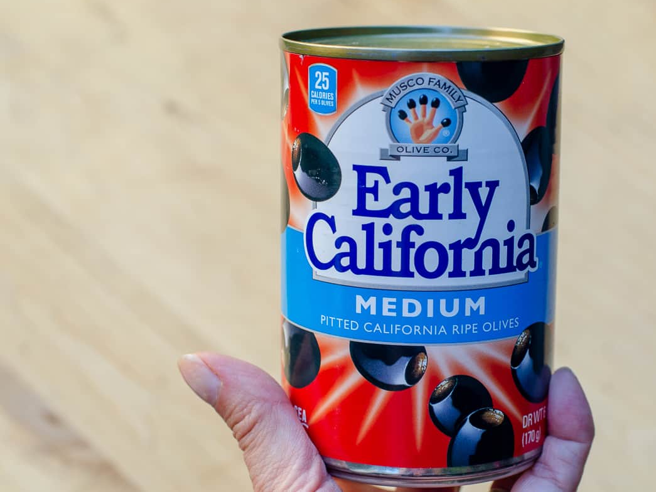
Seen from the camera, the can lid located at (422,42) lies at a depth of 38.2 cm.
